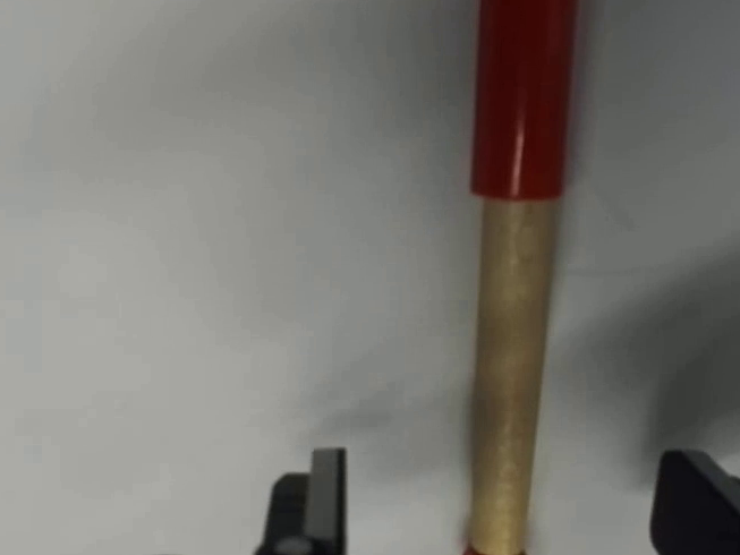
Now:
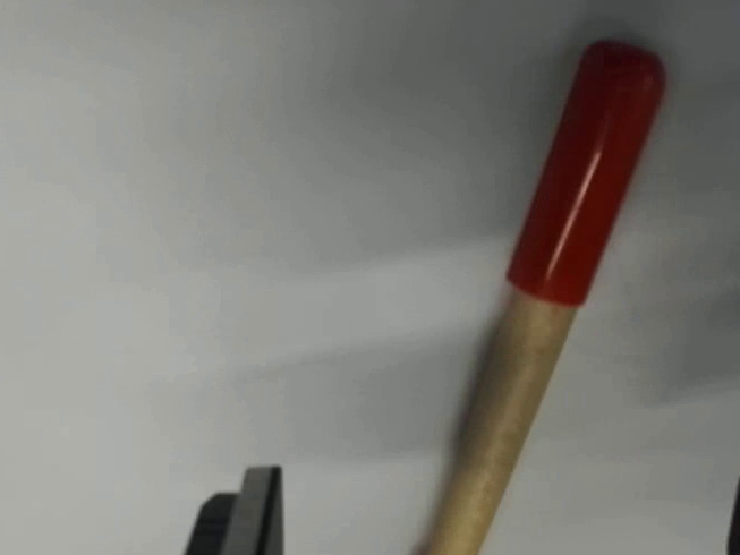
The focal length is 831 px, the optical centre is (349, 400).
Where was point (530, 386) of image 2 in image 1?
[528, 305]
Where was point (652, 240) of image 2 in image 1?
[624, 107]
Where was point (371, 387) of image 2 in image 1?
[366, 352]
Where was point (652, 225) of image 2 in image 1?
[619, 90]
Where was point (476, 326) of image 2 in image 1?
[458, 257]
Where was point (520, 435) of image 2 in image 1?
[535, 364]
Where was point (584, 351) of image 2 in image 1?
[585, 254]
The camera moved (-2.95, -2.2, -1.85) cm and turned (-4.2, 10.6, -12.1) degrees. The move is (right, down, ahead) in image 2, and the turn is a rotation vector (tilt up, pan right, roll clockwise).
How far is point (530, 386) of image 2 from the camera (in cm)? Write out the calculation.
Match in image 1: (528, 305)
Lens distortion: small
Without the rotation = (528, 305) rotated by (4.2, -10.6, 12.1) degrees = (396, 269)
Parallax in x = 396 - 530 = -134 px
Pixels from centre = 396 - 349 = 47 px
Depth = (focal length * move right - pixels from centre * move ahead) / parallax = (831 * (-2.95) - 47 * (-1.85)) / (-134) = (-2451.45 - (-86.95)) / (-134) = -2364.5 / (-134) = 17.6 cm
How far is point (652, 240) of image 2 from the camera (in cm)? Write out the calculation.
Match in image 1: (624, 107)
Lens distortion: small
Without the rotation = (624, 107) rotated by (4.2, -10.6, 12.1) degrees = (527, 101)
Parallax in y = 101 - 240 = -139 px
Pixels from centre = 101 - 400 = -299 px
Depth = (focal length * move down - pixels from centre * move ahead) / parallax = (831 * (-2.2) - (-299) * (-1.85)) / (-139) = (-1828.2 - 553.15) / (-139) = -2381.35 / (-139) = 17.1 cm
